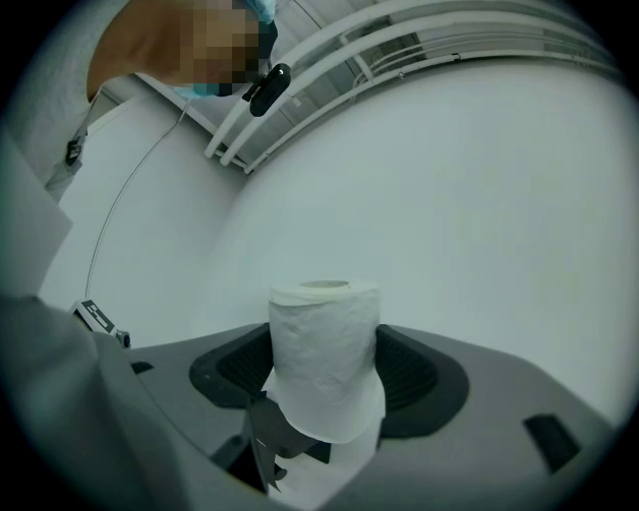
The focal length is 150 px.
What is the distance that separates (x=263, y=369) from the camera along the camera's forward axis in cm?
7.5

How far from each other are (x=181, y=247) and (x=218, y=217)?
0.400m

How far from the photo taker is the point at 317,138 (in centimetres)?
76.6

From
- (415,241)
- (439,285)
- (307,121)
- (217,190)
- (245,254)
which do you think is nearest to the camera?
(439,285)

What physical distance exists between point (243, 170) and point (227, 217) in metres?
0.704

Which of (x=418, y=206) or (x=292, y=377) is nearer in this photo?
(x=292, y=377)

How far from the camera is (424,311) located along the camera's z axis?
18.6 centimetres

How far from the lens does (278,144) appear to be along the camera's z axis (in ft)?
3.438

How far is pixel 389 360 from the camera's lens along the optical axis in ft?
0.226

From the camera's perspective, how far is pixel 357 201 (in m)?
0.355

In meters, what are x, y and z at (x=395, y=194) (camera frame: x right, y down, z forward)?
(0.163, -0.131, 0.298)

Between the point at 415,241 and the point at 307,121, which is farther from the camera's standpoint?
the point at 307,121

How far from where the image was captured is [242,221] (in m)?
0.820

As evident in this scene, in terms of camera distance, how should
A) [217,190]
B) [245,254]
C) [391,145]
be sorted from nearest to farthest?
[391,145] < [245,254] < [217,190]

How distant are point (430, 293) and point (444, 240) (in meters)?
0.089

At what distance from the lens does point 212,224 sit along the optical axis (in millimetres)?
1110

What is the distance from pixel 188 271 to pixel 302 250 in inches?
40.36

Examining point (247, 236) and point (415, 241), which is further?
point (247, 236)

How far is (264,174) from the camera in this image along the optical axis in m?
1.060

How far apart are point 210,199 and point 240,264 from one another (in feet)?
3.199

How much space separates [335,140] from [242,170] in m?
1.302

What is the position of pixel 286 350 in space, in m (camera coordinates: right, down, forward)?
(-0.018, 0.052, 0.075)

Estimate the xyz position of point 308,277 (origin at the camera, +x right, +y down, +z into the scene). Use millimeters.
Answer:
(-24, 50, 343)
